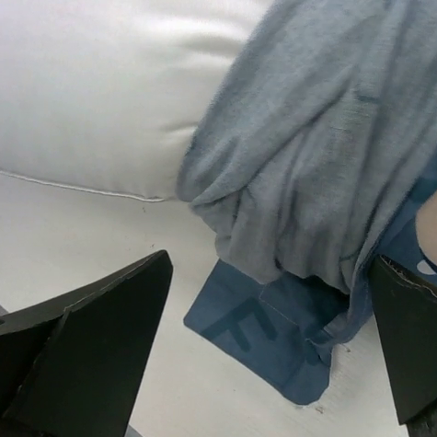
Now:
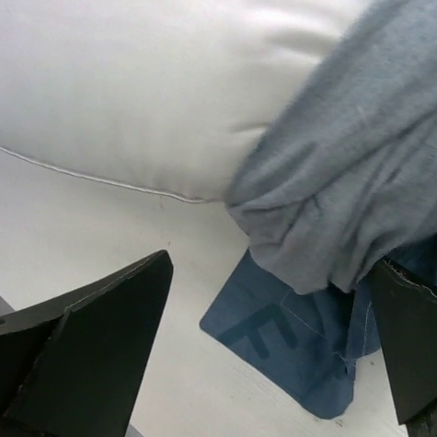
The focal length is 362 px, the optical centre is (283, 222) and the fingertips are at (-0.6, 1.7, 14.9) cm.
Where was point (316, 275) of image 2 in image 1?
[264, 263]
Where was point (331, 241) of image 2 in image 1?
[268, 229]
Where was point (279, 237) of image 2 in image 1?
[230, 230]
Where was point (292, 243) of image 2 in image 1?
[238, 234]
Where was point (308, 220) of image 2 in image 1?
[245, 210]
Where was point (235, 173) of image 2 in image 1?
[179, 171]
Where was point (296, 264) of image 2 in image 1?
[246, 253]
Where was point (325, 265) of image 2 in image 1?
[268, 252]
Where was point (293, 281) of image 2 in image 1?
[248, 270]
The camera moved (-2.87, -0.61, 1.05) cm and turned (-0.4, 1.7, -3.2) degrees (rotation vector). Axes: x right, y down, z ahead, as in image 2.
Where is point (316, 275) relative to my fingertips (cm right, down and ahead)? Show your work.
Same point in image 1: (264, 263)
Lens distortion: small
Without the rotation = (264, 263) rotated by (0.4, -1.7, 3.2) degrees = (251, 259)
Disparity in x = 251 - 316 = -65 px
Pixels from centre = 251 - 283 = -32 px
Depth = (focal length × move right - pixels from centre × move ahead) / disparity = (362 × (-2.87) - (-32) × 1.05) / (-65) = (-1038.94 - (-33.6)) / (-65) = -1005.34 / (-65) = 15.5 cm
Right of the camera = (x - centre x) × depth / focal length = (316 - 283) × 15.5 / 362 = 1.4 cm
Down from the camera = (y - centre y) × depth / focal length = (275 - 222) × 15.5 / 362 = 2.3 cm
From the fingertips = (right, down, depth) - fingertips = (1.4, 2.3, 15.5) - (-0.6, 1.7, 14.9) = (2.0, 0.6, 0.6) cm
Between the fingers? maybe
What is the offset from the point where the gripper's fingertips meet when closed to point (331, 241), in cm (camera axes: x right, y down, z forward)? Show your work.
Same point in image 1: (268, 229)
Lens distortion: small
Without the rotation = (268, 229) rotated by (0.4, -1.7, 3.2) degrees = (257, 225)
Disparity in x = 257 - 331 = -74 px
Pixels from centre = 257 - 283 = -26 px
Depth = (focal length × move right - pixels from centre × move ahead) / disparity = (362 × (-2.87) - (-26) × 1.05) / (-74) = (-1038.94 - (-27.3)) / (-74) = -1011.64 / (-74) = 13.7 cm
Right of the camera = (x - centre x) × depth / focal length = (331 - 283) × 13.7 / 362 = 1.8 cm
Down from the camera = (y - centre y) × depth / focal length = (241 - 222) × 13.7 / 362 = 0.7 cm
From the fingertips = (right, down, depth) - fingertips = (1.8, 0.7, 13.7) - (-0.6, 1.7, 14.9) = (2.4, -1.0, -1.2) cm
Between the fingers? maybe
